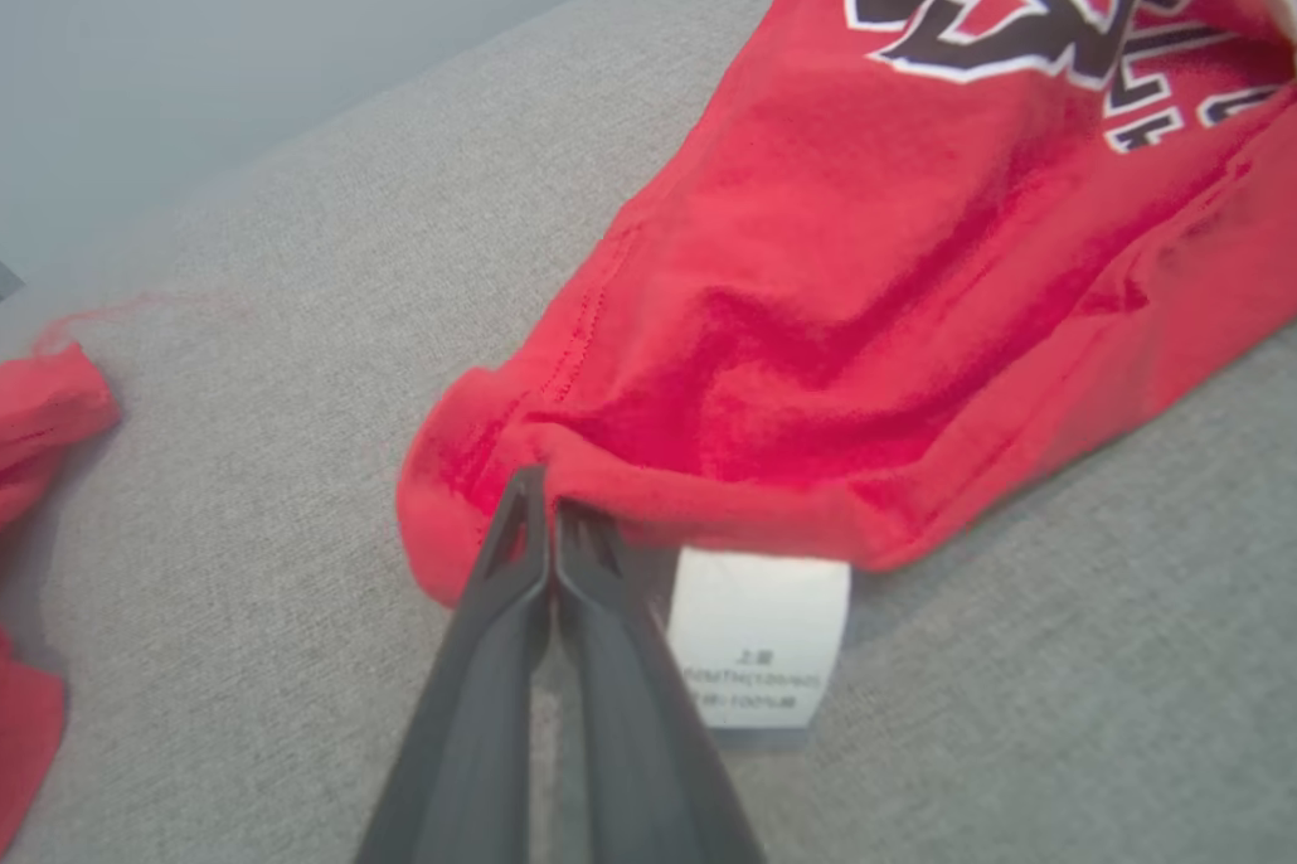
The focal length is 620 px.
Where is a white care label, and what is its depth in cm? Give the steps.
Pixel: (761, 603)
Endpoints: (747, 727), (763, 556)
Size in pixels = √((763 − 747)² + (727 − 556)²) = 172 px
Actual size ≈ 2.8 cm
Depth = focal length × actual size ÷ size in pixels = 620 × 2.8 ÷ 172 = 10.1 cm
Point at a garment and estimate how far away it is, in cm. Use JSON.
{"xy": [1001, 200], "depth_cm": 13.8}
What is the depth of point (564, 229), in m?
0.202
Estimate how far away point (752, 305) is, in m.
0.125
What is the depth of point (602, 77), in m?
0.257
